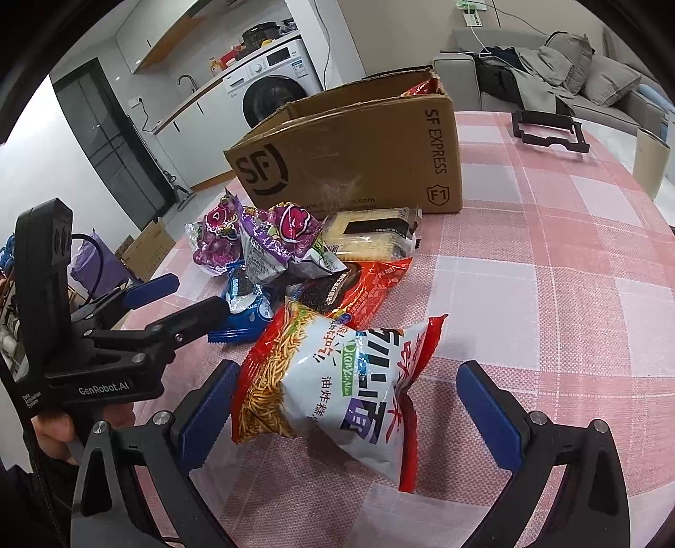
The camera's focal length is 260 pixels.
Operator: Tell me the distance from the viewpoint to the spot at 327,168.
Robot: 0.212 m
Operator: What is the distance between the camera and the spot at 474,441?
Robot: 0.109 m
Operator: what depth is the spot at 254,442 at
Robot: 0.143 m
